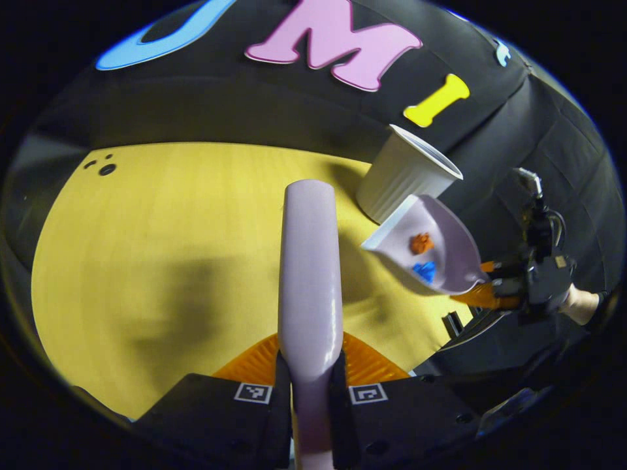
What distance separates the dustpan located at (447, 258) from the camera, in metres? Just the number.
0.30
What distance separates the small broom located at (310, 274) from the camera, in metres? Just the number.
0.11
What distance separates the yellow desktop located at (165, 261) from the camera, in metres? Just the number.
0.26
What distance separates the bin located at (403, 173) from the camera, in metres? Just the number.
0.40
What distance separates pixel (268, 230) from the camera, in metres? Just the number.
0.38
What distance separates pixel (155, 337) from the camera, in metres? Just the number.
0.18
